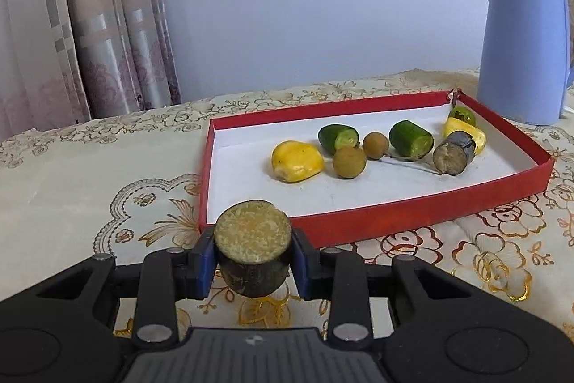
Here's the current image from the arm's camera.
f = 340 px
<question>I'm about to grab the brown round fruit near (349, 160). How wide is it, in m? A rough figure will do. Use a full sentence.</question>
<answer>The brown round fruit near (349, 160) has a width of 0.03 meters.</answer>
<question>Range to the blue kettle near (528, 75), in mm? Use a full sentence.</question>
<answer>From the viewpoint of this photo, the blue kettle near (528, 75) is 331 millimeters away.</answer>
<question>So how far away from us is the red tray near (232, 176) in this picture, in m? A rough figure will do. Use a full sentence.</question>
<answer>Along the camera's viewing axis, the red tray near (232, 176) is 0.32 meters out.</answer>
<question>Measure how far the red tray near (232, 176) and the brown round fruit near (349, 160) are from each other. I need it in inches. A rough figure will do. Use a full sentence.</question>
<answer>A string stretched from the red tray near (232, 176) to the brown round fruit near (349, 160) would measure 4 inches.</answer>
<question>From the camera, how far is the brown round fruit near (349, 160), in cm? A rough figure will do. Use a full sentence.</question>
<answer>From the viewpoint of this photo, the brown round fruit near (349, 160) is 28 centimeters away.</answer>
